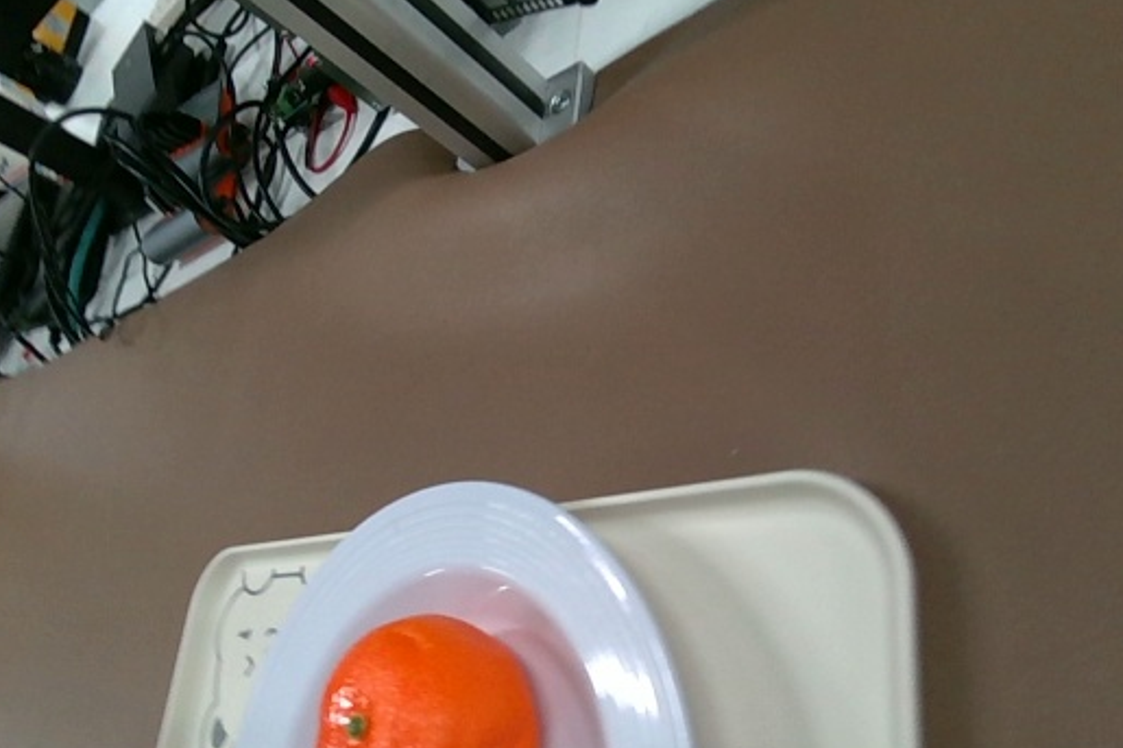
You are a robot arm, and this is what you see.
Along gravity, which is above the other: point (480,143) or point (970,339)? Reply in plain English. Point (480,143) is higher.
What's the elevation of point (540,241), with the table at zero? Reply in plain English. Its height is 0.0 inches.
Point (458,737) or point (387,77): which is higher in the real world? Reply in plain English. Point (387,77) is higher.
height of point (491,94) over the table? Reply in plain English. It's 1.5 inches up.
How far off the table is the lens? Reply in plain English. It's 9.2 inches up.
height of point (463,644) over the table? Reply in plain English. Its height is 1.6 inches.
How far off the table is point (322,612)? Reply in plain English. It's 1.3 inches up.
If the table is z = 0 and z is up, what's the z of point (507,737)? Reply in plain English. It's 1.2 inches up.
